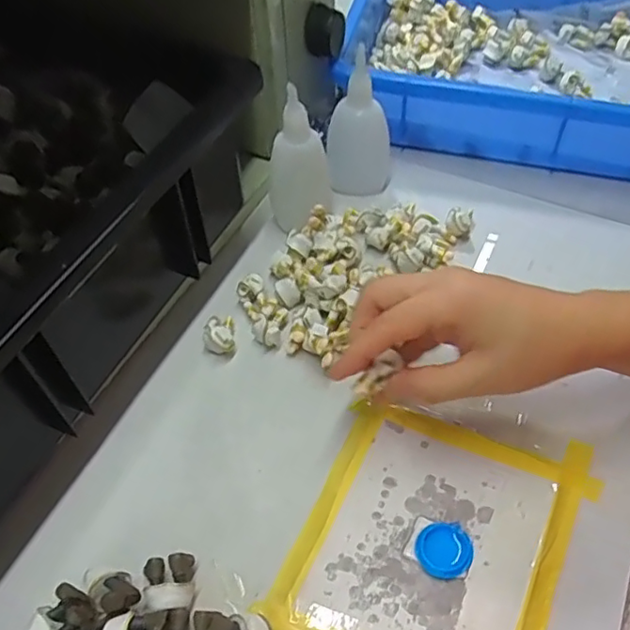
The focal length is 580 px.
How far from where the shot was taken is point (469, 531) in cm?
29.2

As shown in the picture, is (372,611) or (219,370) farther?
(219,370)

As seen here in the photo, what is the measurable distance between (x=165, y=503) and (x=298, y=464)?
0.246ft

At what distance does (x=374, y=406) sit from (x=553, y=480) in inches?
4.42

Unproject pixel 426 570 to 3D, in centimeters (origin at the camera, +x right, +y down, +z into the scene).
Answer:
(5.8, 13.2, 27.7)

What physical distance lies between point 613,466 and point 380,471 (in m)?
0.136

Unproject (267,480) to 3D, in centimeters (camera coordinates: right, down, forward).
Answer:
(-2.6, 9.4, 32.0)

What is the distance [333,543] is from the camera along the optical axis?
291 mm

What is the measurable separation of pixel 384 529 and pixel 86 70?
0.355 metres

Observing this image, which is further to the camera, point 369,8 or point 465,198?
point 369,8

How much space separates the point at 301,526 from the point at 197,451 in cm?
7.6

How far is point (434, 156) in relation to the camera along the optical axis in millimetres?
512

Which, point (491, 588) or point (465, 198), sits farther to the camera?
point (465, 198)

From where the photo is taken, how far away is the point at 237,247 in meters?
0.459

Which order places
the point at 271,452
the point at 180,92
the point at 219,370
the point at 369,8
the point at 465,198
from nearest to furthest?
the point at 271,452 → the point at 219,370 → the point at 180,92 → the point at 465,198 → the point at 369,8

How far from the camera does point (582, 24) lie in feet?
2.008

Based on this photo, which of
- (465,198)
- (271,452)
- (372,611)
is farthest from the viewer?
(465,198)

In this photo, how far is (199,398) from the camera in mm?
360

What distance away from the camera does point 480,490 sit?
308 millimetres

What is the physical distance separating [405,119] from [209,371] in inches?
10.46

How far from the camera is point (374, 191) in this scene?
487 mm

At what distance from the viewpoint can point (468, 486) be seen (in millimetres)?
310

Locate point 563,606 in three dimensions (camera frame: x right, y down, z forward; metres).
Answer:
(0.128, 0.149, 0.265)
